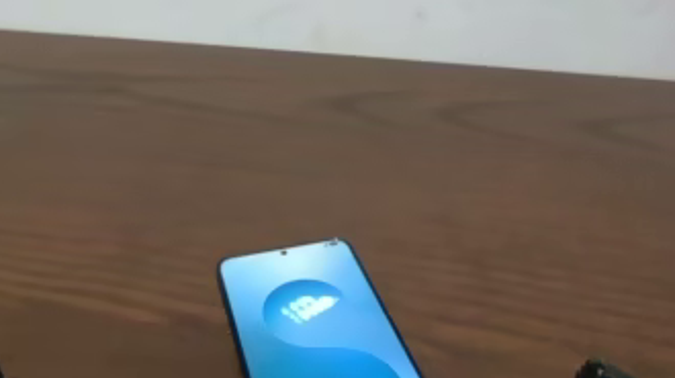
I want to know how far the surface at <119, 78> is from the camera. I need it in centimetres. It's about 54.7 centimetres away.
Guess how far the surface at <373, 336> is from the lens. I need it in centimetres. 31.6 centimetres.
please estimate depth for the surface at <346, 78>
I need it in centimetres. Its depth is about 57.1 centimetres.
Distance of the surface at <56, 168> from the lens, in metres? Somewhere near 0.430 metres.
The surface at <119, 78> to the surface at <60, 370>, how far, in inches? It comes to 12.3 inches.
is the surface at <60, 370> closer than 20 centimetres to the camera No.
